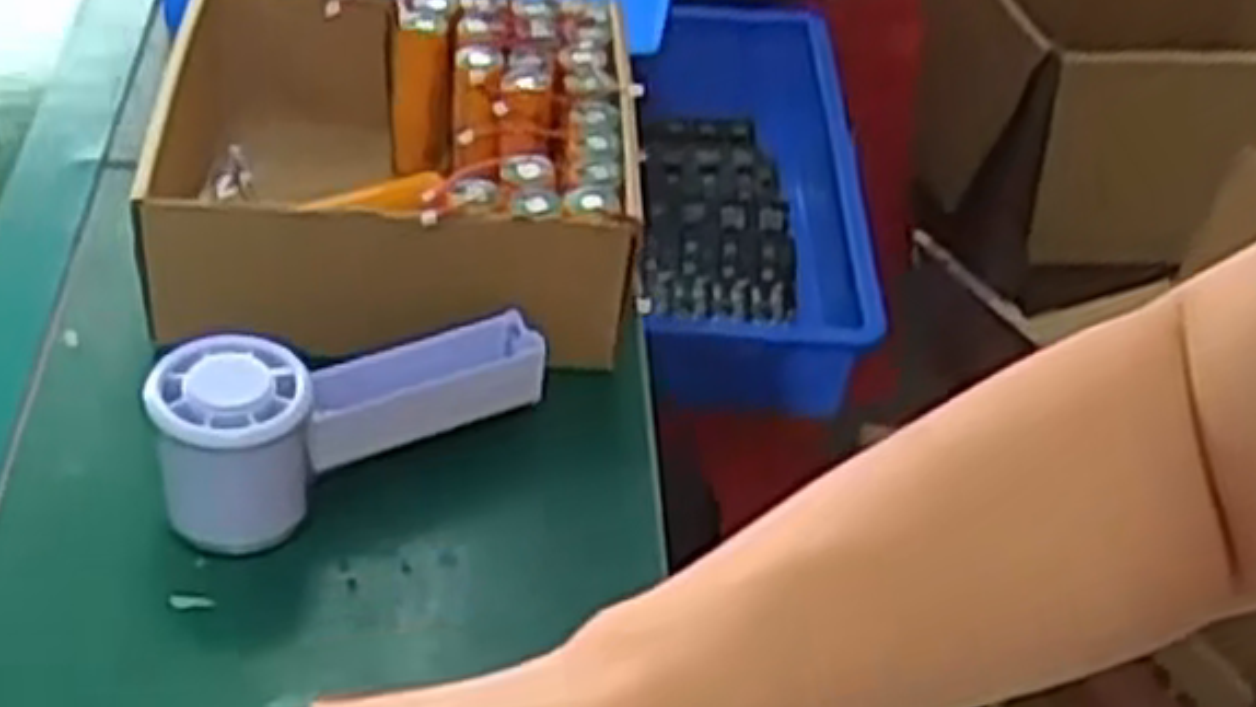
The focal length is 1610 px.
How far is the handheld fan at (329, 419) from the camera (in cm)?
59.2
